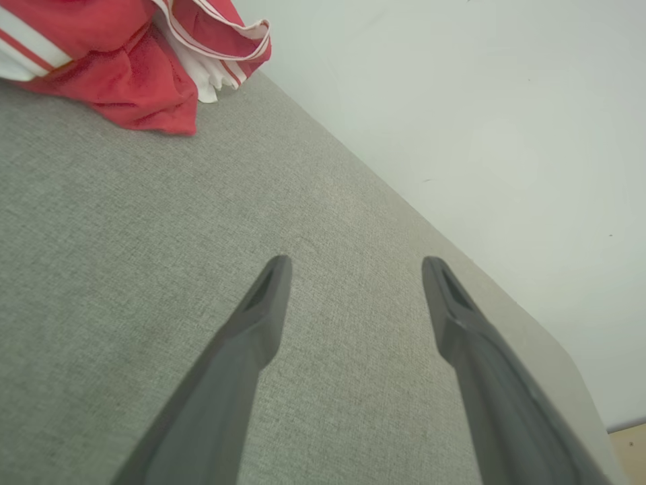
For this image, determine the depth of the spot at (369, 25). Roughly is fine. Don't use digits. Twenty-one inches.
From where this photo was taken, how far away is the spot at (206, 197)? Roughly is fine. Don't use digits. Nine inches.
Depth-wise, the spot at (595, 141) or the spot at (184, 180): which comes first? The spot at (184, 180).
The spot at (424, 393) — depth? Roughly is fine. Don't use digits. Ten inches.
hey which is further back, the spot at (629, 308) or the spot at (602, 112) The spot at (629, 308).
